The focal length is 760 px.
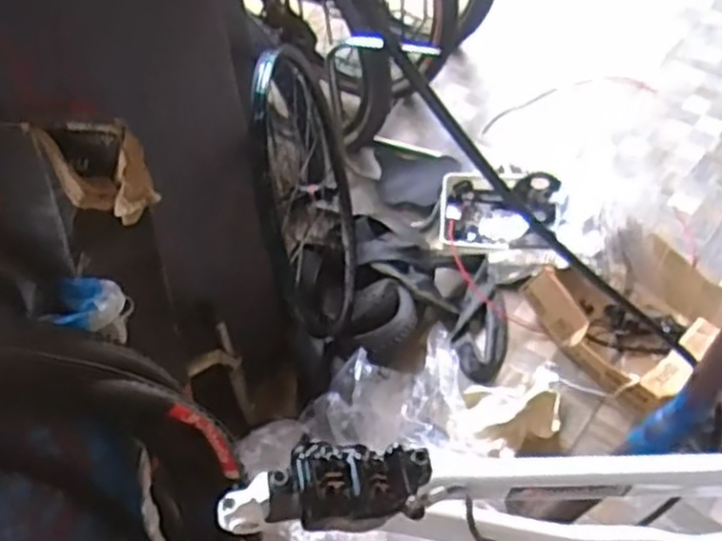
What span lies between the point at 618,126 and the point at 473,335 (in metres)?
0.830

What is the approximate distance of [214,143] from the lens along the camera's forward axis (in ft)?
3.813

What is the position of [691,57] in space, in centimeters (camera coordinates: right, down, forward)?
(100.6, -65.0, 237.0)

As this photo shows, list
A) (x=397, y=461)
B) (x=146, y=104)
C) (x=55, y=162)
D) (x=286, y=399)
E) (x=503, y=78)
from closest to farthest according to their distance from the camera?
(x=397, y=461)
(x=55, y=162)
(x=146, y=104)
(x=286, y=399)
(x=503, y=78)

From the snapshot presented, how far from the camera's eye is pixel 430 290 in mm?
1769

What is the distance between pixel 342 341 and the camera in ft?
5.059

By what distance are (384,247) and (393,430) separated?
45.1 centimetres

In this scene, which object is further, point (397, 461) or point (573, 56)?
point (573, 56)

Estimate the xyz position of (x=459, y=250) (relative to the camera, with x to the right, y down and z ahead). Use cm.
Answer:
(23.3, -4.7, 181.8)

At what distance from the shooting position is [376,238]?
177.2cm

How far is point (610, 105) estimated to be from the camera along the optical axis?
2.174m

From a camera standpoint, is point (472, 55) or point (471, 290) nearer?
point (471, 290)

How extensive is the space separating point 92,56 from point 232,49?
0.797 ft

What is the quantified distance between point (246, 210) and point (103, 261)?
1.111ft

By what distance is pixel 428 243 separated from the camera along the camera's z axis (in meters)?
1.848

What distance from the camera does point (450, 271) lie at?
177.7 cm

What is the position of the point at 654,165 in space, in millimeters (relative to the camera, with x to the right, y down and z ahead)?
(777, -279, 2054)

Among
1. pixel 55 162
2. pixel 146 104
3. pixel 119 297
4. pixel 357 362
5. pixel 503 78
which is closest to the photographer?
pixel 55 162

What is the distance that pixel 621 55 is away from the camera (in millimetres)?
2378

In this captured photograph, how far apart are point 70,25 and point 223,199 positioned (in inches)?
14.86

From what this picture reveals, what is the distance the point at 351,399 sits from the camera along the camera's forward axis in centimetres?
141.3

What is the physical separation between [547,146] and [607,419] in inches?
31.73

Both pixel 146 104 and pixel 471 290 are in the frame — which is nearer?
pixel 146 104
